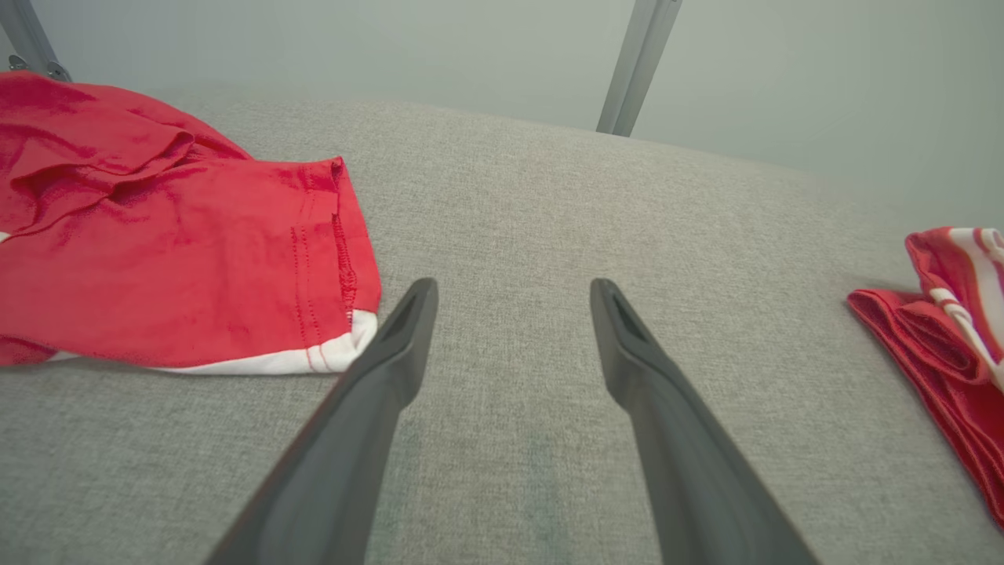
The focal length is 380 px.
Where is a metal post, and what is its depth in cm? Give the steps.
Location: (634, 70)
Opposite edges: (617, 58), (655, 71)
Apparent size = √((655 - 617)² + (71 - 58)²) = 40 px
Actual size ≈ 6.7 cm
Distance from the camera = focal length · actual size / apparent size = 380 · 6.7 / 40 = 63.6 cm
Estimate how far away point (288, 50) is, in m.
0.608
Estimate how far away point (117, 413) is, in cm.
12.6
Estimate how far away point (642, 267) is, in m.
0.215
